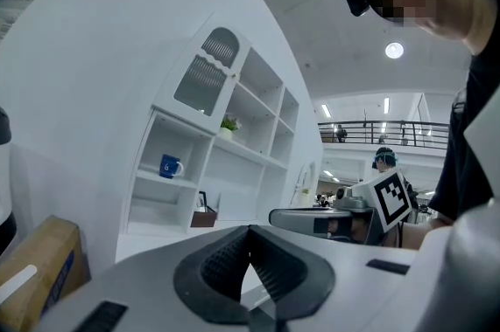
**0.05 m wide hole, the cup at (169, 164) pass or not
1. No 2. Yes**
1.

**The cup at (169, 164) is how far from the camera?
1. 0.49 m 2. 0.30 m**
1.

